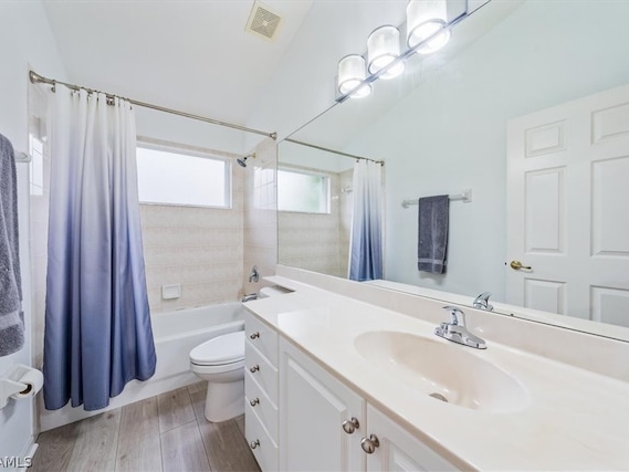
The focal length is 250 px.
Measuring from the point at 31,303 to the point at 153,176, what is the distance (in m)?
1.29

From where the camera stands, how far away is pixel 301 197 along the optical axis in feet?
6.27

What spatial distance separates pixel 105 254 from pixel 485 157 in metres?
2.02

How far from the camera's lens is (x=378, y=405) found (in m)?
0.55

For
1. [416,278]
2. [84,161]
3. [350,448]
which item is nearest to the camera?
[350,448]

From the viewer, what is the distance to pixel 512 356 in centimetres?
75

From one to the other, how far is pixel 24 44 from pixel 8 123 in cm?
51

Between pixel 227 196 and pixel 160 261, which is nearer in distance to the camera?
pixel 160 261

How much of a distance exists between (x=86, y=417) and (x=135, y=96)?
7.69ft

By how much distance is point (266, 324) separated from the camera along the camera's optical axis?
1044 mm

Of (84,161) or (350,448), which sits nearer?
(350,448)

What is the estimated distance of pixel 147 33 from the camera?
170 cm

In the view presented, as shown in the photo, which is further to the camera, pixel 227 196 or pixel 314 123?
pixel 227 196

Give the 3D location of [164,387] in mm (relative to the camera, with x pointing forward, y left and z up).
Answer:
(1814, 1112, -1116)

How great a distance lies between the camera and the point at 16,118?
3.86ft

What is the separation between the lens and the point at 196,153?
7.85ft

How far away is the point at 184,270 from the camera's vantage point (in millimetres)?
2297

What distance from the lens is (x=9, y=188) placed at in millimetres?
927

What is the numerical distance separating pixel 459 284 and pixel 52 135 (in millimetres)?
2261

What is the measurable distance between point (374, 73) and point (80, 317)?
211 cm

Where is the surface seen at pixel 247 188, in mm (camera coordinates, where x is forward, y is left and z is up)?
(2595, 709, 495)

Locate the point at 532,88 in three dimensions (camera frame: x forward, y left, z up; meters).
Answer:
(0.82, -0.69, 0.47)

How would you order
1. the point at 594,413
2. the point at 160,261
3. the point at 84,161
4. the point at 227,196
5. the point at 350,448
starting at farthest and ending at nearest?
the point at 227,196, the point at 160,261, the point at 84,161, the point at 350,448, the point at 594,413
